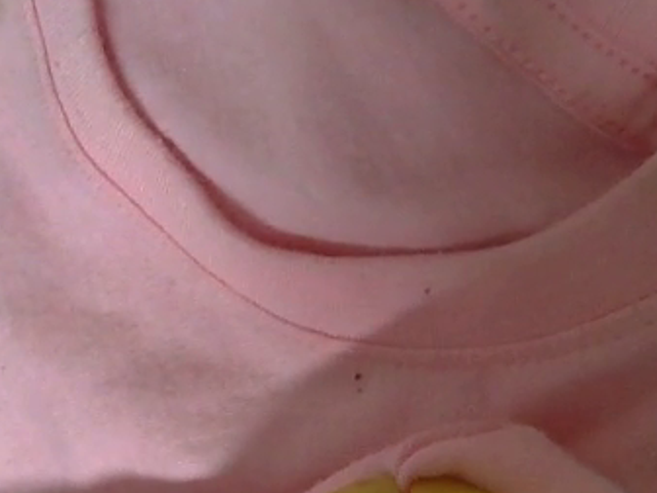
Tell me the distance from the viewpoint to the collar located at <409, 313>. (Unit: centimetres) 11.7 centimetres
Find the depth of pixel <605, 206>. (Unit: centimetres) 10.2 centimetres
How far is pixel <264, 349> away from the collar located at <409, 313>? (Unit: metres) 0.027 metres
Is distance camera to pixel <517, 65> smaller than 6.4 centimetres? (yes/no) No
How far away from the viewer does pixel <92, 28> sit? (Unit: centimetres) 13.7 centimetres
